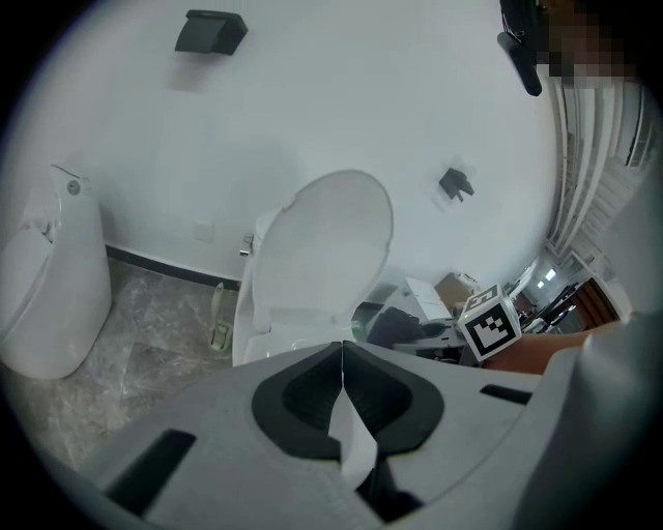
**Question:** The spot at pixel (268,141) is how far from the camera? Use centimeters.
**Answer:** 41.6 centimeters

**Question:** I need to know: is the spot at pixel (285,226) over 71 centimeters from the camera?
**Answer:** no

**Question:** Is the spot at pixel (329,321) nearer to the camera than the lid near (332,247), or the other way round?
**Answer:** the lid near (332,247)

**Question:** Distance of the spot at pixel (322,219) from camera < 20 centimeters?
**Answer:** no

